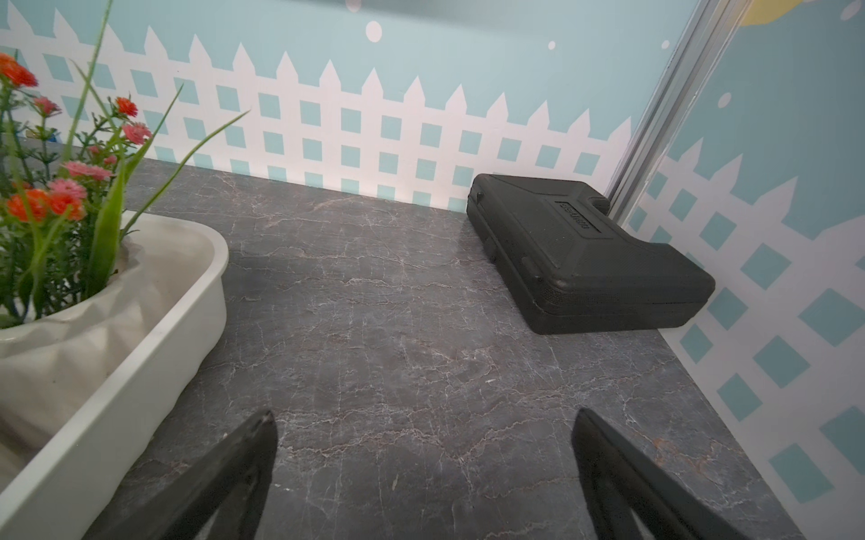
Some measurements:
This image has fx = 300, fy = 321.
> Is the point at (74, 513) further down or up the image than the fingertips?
In the image, the point at (74, 513) appears further down.
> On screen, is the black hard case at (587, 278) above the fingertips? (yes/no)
Yes.
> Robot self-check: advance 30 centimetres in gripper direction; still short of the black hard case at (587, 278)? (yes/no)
no
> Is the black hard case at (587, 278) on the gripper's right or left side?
Confirmed: right.
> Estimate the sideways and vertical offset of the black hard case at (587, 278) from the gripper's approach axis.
It's 13.8 centimetres to the right and 4.0 centimetres down.
